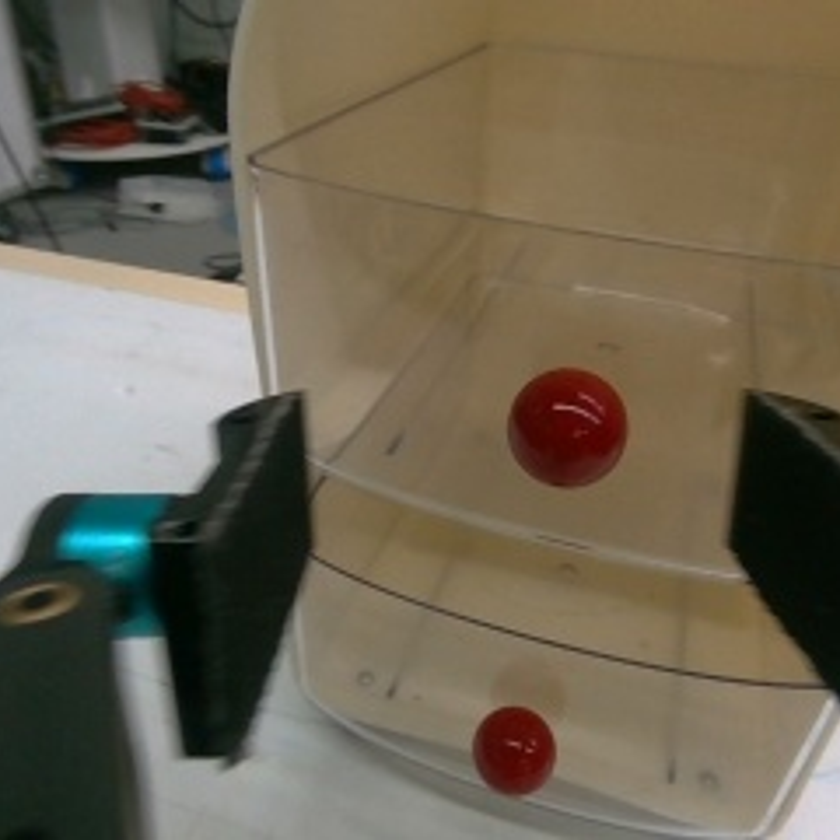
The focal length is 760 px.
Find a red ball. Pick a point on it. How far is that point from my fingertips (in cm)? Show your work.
Where the fingertips would meet: pixel (503, 463), depth ≈ 11.2 cm
Red ball: pixel (512, 743), depth ≈ 15.1 cm
Forward = object depth − fingertip depth = 15.1 − 11.2 = 3.9 cm
Right of the fingertips ≈ 0.5 cm
Down from the fingertips ≈ 5.8 cm
Straight-line distance = √(forward² + right² + down²) = √(3.9² + 0.5² + 5.8²) = 7.0 cm
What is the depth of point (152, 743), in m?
0.210
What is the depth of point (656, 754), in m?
0.191
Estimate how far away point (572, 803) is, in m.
0.187
